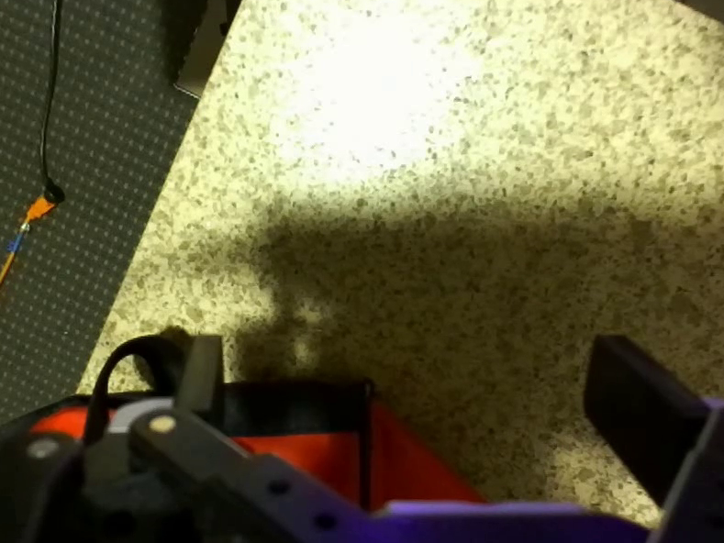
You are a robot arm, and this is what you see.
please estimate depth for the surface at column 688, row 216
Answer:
14.1 in
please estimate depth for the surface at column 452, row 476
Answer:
13.5 in
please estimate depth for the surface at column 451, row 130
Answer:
13.9 in
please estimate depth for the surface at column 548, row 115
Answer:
13.8 in
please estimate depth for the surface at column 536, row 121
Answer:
13.8 in
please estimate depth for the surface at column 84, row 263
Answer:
54.1 in
